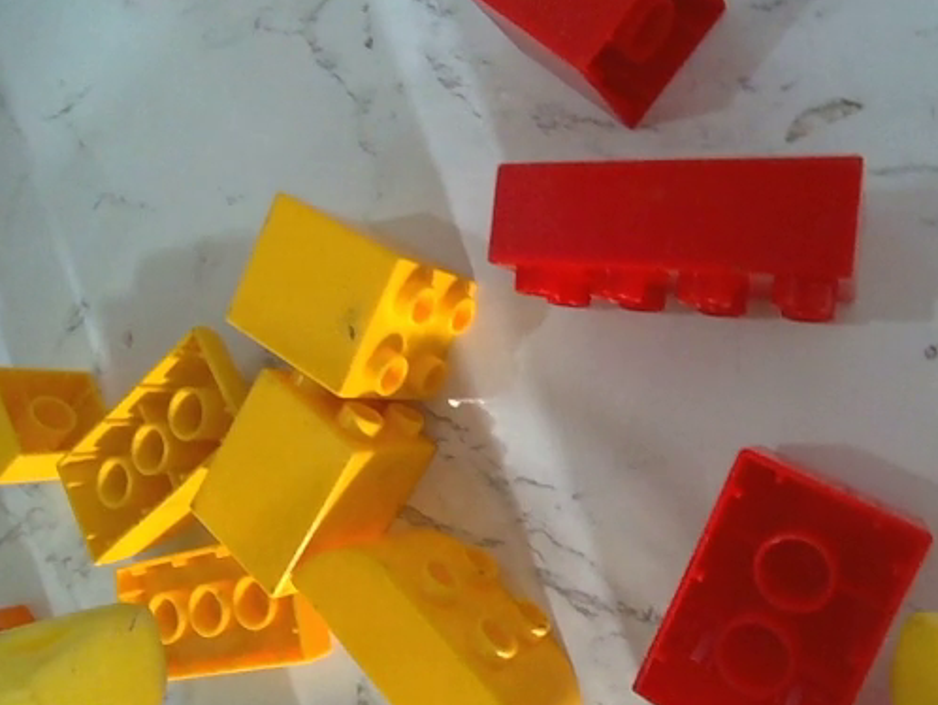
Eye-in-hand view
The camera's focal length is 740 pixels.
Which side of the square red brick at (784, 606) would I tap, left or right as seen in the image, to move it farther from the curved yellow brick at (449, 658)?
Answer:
left
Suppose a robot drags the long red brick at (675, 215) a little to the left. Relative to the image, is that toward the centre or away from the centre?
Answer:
toward the centre
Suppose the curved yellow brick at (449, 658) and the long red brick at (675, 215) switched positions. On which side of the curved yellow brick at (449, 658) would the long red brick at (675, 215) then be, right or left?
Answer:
left
